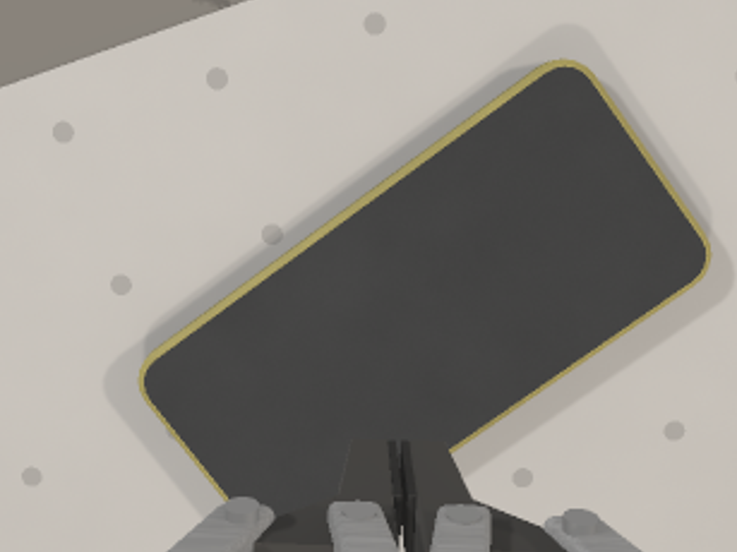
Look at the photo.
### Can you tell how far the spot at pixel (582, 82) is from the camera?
~26.1 cm

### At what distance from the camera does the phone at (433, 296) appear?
~27.1 cm

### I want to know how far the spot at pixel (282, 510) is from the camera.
~28.3 cm

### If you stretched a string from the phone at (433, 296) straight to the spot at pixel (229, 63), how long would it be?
~8.6 cm

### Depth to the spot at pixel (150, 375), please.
~27.4 cm

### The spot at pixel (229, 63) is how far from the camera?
~26.6 cm

